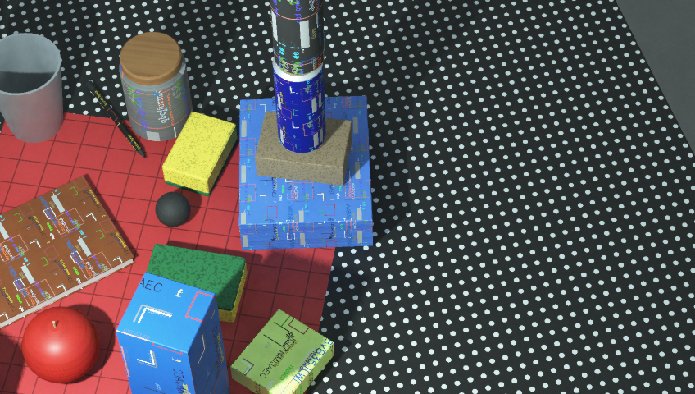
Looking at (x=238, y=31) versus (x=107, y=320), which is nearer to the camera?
(x=107, y=320)

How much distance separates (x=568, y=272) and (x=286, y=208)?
321mm

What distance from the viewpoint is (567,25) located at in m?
2.029

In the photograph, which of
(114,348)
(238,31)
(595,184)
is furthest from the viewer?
(238,31)

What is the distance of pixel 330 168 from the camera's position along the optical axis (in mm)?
1808

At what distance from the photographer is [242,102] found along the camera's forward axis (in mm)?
1901

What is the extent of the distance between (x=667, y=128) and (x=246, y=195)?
509mm

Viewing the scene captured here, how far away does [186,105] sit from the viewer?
1909 mm

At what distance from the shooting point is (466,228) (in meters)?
1.860

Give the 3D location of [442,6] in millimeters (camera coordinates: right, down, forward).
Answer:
(119, -238, 2050)

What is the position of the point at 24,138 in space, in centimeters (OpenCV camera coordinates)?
(-37.9, -6.9, 192.9)

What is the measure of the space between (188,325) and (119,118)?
0.457 meters

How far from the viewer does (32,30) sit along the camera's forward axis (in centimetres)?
203.6

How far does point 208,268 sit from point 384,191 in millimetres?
232

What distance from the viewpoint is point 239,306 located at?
1.805 metres

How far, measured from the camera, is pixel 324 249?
1846mm

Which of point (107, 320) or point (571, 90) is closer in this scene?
point (107, 320)

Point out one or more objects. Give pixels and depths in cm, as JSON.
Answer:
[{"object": "can", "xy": [300, 109], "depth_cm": 174.4}, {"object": "jar", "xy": [155, 85], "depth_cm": 185.1}]
